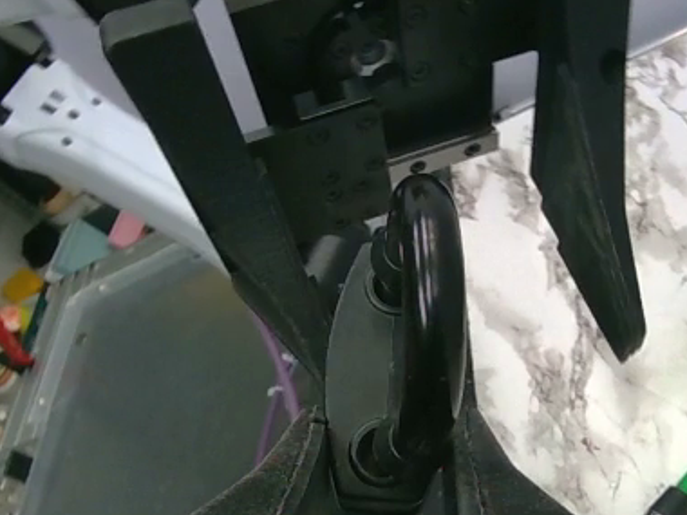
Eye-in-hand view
Looking at this photo, what's the depth of the spot at pixel column 174, row 18, in millimetres? Number only.
=> 161
distance camera the spot at pixel column 494, row 309
(Unit: millimetres) Number only.
=> 560
What is the depth value of the spot at pixel column 574, row 434, in millimetres? Number only.
=> 452
Please estimate how far the spot at pixel column 662, row 412 lies from the spot at pixel column 532, row 349. (Unit: millimetres) Number only.
=> 114
Report the depth value at the spot at pixel column 662, row 412. (Unit: millimetres) Number only.
=> 425
What's the range from the camera to the spot at pixel column 532, row 349, in millimetres? Number only.
=> 515
what is distance between the spot at pixel column 174, row 18 and the spot at pixel column 248, row 158
(Unit: millimetres) Number only.
=> 34
What is the depth value of the spot at pixel column 248, row 158, in millimetres? Number only.
=> 179
